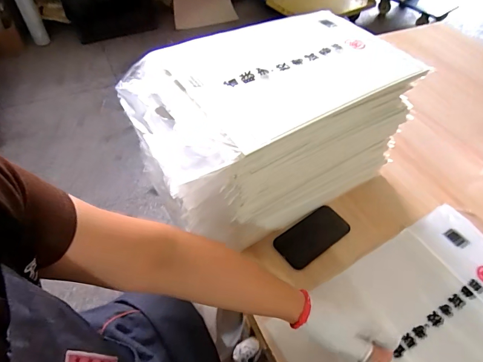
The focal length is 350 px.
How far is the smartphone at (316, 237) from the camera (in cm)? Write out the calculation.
Edge pixels: (283, 258), (339, 214)
Actual size across the view: about 14.1 cm
Size in the image = sqrt((339 - 283)^2 + (258 - 214)^2) = 71 px
Depth = focal length * actual size / size in the image = 350 * 14.1 / 71 = 69.5 cm
